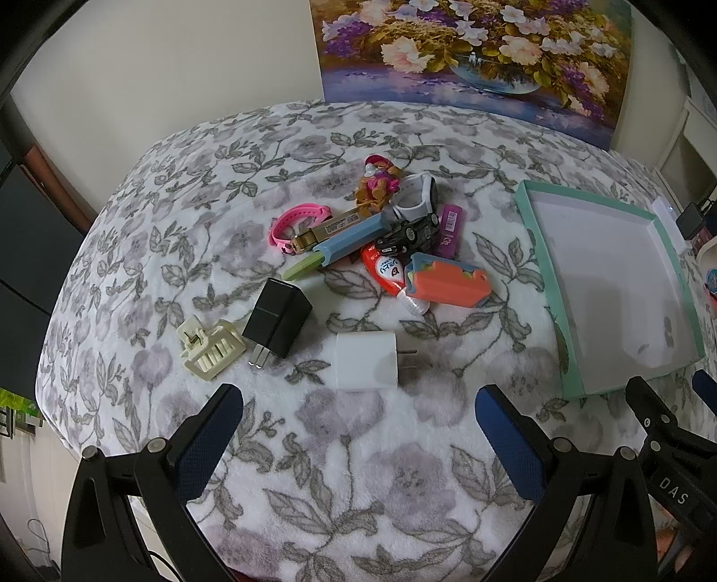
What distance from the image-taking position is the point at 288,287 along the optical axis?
0.20 meters

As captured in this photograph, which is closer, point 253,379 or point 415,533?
point 415,533

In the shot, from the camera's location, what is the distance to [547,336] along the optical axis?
0.667 ft

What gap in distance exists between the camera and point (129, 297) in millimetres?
271

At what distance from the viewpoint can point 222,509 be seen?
0.544 feet

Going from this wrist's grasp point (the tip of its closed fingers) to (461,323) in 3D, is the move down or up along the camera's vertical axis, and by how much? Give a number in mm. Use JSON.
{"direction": "up", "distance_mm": 21}

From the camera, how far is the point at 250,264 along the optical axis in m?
0.27

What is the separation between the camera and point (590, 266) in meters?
0.22

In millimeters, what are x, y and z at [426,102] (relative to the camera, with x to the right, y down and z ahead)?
(124, -368, 380)

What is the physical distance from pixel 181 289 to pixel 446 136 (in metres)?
0.40

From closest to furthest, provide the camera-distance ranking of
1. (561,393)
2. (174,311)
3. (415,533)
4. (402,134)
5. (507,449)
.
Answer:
(507,449)
(415,533)
(561,393)
(174,311)
(402,134)

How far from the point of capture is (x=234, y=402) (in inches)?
3.98

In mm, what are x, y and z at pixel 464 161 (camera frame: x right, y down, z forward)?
(137, -188, 298)

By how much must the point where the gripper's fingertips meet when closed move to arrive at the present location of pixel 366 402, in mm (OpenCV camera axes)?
(7, 37, 70)

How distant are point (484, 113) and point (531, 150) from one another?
12.3 cm

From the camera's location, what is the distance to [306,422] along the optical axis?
19.7 cm

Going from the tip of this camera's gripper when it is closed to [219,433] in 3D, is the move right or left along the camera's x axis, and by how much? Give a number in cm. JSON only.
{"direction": "left", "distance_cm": 5.1}

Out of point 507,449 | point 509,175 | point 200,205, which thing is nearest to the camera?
point 507,449

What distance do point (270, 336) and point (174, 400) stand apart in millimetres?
134

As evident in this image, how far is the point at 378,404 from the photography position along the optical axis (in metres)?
0.20

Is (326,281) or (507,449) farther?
(326,281)

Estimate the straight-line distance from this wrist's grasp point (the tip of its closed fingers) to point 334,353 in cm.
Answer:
9.0

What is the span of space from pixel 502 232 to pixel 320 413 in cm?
24.7

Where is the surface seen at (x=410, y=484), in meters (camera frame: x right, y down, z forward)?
(0.039, 0.130, 0.169)

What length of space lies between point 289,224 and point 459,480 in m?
0.29

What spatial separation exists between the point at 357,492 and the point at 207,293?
23.4 cm

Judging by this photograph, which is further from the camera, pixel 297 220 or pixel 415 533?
pixel 297 220
